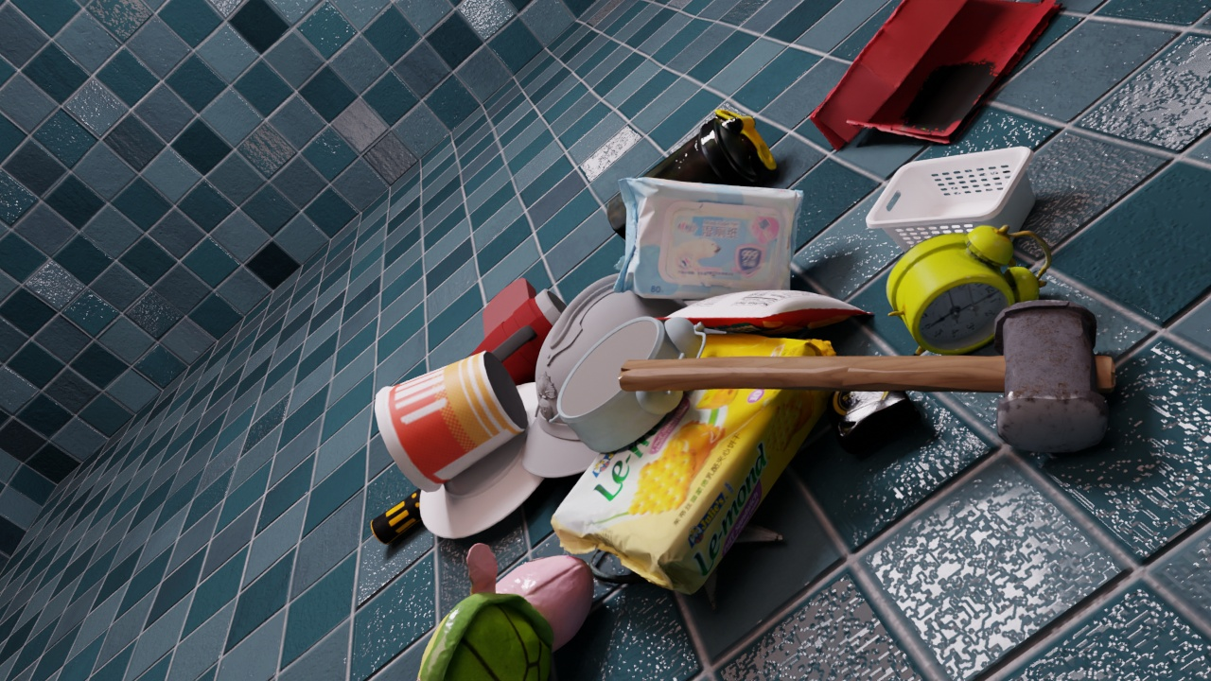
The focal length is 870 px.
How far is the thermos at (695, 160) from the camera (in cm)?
110.5
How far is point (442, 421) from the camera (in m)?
0.870
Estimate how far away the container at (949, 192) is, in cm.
74.4
